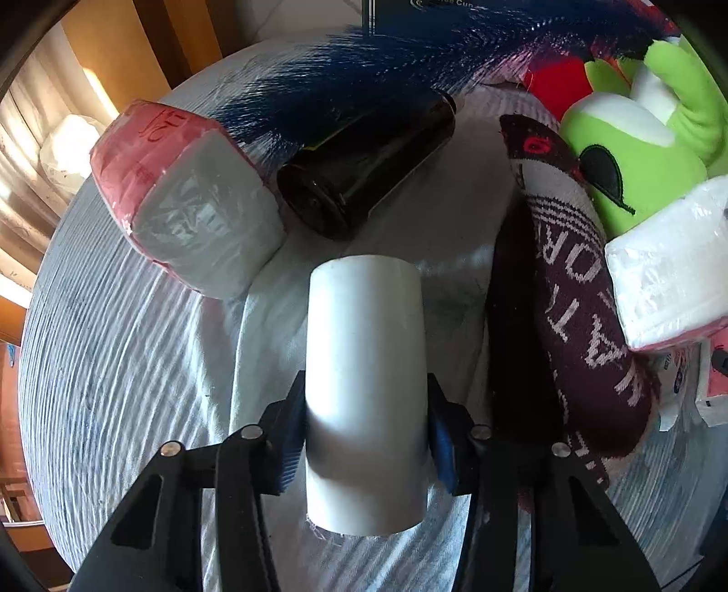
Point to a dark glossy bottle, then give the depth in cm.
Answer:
[364, 168], 13.2 cm

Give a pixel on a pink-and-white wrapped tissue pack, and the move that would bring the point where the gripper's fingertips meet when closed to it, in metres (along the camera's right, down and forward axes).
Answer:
(196, 213), offset (-0.070, -0.074, -0.033)

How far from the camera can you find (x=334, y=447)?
3.35 inches

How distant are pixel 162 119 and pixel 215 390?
14.4cm

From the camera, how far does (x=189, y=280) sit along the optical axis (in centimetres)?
12.3

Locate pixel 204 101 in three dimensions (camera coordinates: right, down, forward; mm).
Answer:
(-196, -255, 233)

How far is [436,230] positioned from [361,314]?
0.314ft

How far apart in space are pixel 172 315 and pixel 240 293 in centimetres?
5.3

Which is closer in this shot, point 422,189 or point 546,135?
point 546,135

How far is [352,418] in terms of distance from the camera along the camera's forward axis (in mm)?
86

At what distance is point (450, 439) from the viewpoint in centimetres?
7.4

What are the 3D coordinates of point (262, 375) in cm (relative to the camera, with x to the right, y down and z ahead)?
(-5.2, 3.5, 13.6)

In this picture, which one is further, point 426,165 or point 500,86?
point 500,86

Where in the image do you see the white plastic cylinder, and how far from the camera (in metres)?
[364,387], 0.088 metres

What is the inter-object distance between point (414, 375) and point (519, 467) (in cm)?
4.8

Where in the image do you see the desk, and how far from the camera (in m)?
(136, 364), 0.140 m

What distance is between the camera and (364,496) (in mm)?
78

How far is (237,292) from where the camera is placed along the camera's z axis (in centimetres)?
14.8

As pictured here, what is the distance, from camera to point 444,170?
0.590 ft

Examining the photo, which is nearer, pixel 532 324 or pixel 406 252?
pixel 532 324

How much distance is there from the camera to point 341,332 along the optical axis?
0.096 meters
